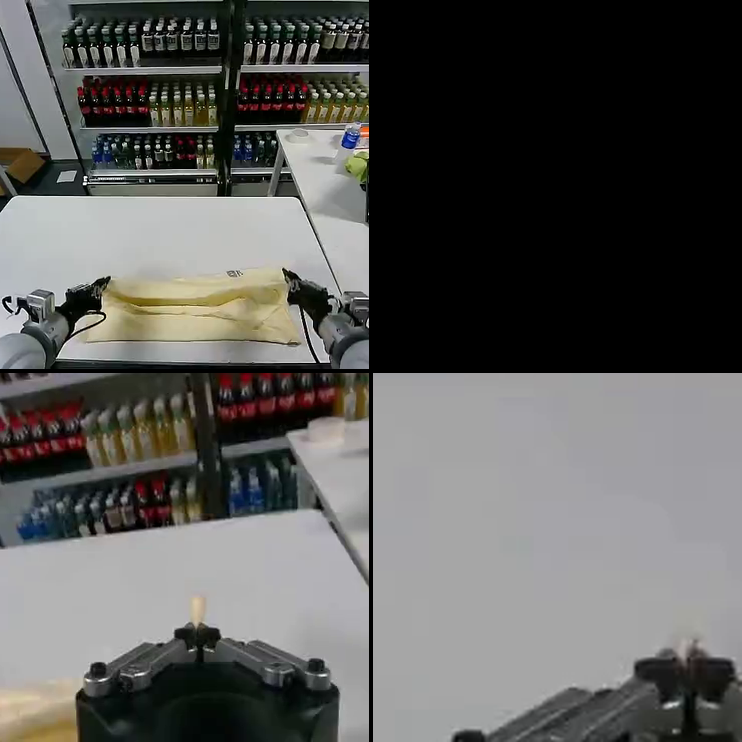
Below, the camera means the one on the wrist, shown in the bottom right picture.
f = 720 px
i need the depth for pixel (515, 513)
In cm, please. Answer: 43.4
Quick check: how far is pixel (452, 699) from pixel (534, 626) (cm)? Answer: 5.6
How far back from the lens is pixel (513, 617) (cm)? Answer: 36.7
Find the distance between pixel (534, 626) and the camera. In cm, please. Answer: 36.1
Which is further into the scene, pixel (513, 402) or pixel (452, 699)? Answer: pixel (513, 402)
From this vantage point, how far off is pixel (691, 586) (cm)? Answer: 38.3
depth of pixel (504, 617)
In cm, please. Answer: 36.7
